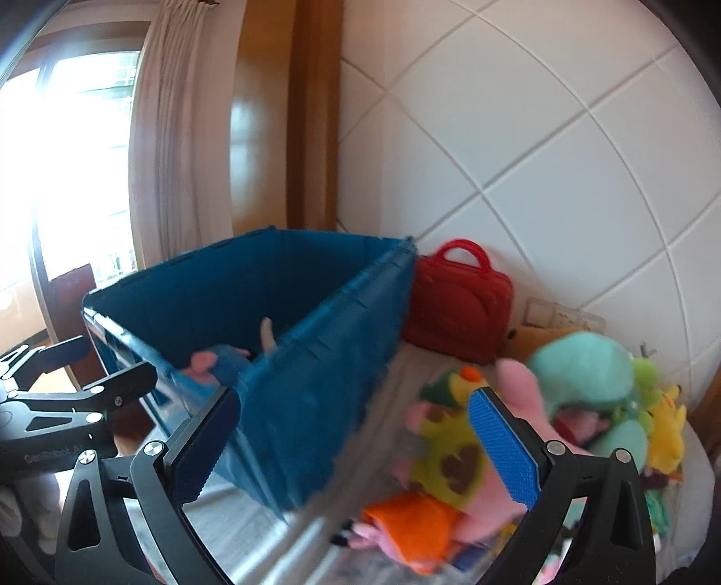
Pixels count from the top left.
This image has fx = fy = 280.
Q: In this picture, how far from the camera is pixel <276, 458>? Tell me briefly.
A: Maybe 19.5cm.
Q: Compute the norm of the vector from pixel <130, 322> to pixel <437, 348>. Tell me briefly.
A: Straight line: 70.1cm.
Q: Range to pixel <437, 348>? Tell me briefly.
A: Estimated at 70.4cm.
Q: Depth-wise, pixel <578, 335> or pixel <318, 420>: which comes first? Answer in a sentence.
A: I'd say pixel <318, 420>.
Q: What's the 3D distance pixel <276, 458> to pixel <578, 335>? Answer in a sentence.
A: That's roughly 42.2cm.
